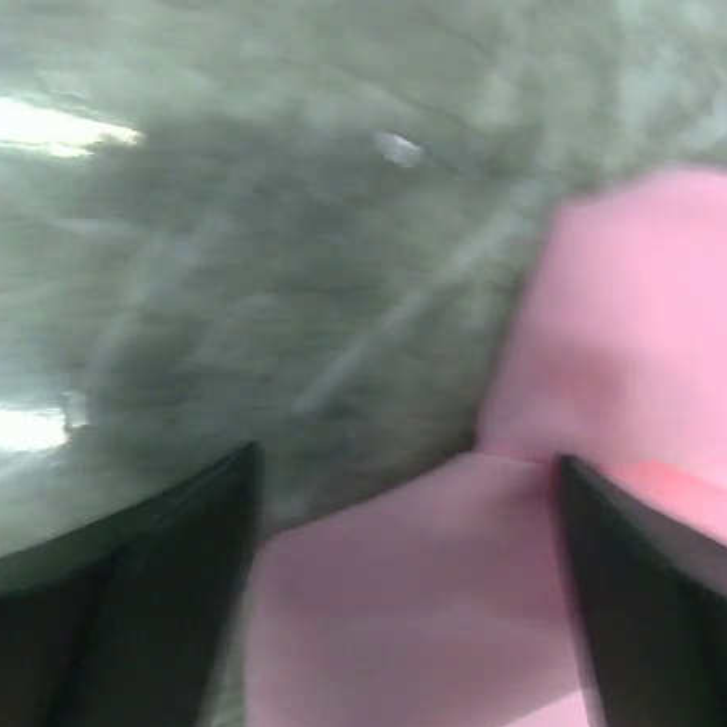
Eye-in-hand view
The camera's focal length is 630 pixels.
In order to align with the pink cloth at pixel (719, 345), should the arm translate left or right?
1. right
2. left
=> 1
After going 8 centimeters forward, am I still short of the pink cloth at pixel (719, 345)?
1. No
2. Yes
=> 1
